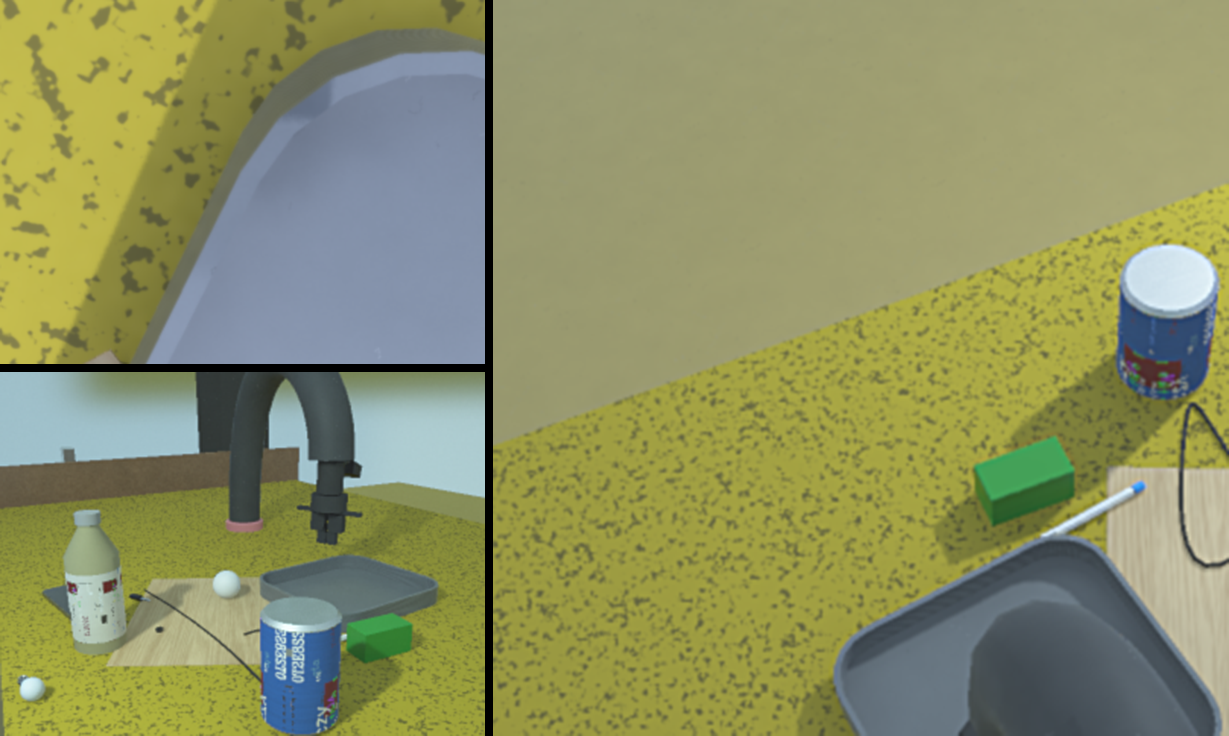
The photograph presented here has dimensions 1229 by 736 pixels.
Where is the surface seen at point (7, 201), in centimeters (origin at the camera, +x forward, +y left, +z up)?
(17.4, 5.6, -0.5)

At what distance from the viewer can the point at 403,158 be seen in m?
0.17

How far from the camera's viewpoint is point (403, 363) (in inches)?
7.27

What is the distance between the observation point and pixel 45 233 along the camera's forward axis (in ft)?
0.58

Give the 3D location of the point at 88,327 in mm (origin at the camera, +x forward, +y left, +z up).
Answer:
(186, 39, -37)

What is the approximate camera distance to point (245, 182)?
0.468ft

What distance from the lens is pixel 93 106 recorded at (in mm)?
165

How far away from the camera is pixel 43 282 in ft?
0.60

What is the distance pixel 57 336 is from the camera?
0.614 feet

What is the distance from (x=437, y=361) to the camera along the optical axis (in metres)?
0.18

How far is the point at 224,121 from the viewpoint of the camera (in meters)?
0.17

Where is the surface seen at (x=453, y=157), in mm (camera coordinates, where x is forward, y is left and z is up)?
(165, -47, 6)
